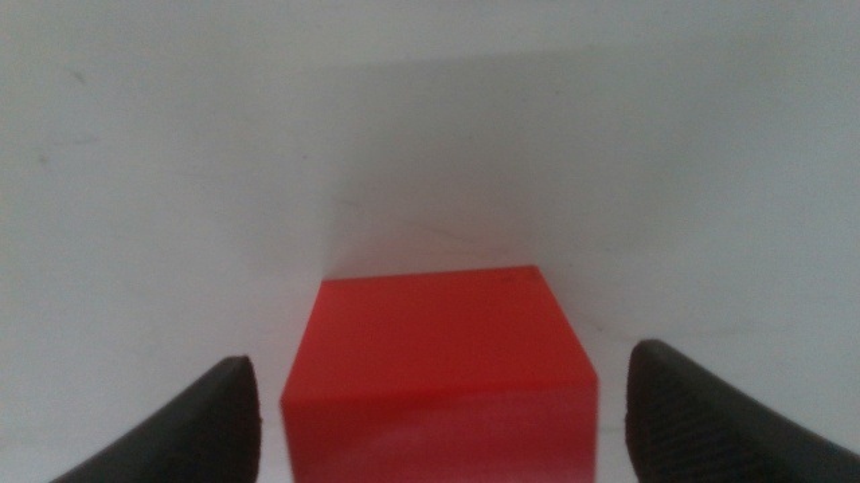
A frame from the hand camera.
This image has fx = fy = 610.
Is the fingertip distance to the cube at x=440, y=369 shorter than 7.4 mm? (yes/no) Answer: no
